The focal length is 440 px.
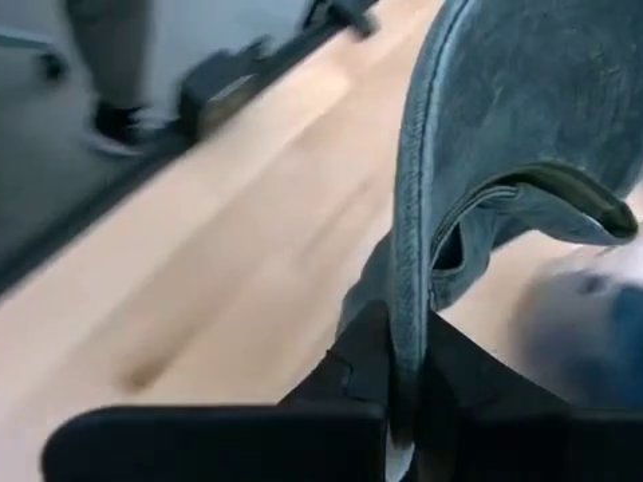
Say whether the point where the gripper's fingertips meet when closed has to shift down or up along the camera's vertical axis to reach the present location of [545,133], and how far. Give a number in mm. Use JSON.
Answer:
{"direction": "up", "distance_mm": 56}

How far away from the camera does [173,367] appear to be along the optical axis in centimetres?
27.2

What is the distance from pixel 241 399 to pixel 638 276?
46.9cm

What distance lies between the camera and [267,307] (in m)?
0.305

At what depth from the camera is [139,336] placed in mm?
270

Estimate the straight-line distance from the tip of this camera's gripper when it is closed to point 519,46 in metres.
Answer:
0.085

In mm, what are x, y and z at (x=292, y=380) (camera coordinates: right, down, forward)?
(-19, 96, 297)

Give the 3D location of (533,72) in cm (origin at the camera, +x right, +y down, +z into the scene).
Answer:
(6.5, -5.2, 12.8)

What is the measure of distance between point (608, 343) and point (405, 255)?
342 millimetres

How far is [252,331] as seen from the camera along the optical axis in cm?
29.7

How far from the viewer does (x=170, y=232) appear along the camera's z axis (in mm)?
295

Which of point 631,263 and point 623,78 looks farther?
point 631,263

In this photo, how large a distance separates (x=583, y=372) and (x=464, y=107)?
320 millimetres

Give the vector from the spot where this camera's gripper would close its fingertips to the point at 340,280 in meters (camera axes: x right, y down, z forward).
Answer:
(-0.002, 0.011, 0.224)

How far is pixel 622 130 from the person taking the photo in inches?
5.84

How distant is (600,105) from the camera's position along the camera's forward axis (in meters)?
0.144

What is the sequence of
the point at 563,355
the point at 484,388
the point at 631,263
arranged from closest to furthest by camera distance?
the point at 484,388 < the point at 563,355 < the point at 631,263

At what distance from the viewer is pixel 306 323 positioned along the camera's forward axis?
31.2 centimetres

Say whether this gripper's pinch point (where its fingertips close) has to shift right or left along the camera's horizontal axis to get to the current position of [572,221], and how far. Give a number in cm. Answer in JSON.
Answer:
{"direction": "right", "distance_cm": 6.9}

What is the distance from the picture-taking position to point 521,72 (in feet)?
0.413

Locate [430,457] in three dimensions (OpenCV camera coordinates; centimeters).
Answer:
(1.9, 3.8, 7.5)

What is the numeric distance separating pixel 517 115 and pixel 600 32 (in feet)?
0.118

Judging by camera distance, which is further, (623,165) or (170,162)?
(170,162)

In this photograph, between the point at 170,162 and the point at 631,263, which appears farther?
the point at 631,263

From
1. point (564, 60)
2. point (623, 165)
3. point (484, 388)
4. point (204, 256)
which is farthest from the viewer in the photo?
point (204, 256)

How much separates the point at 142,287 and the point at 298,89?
0.661 feet

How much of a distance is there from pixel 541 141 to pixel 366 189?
0.740 feet
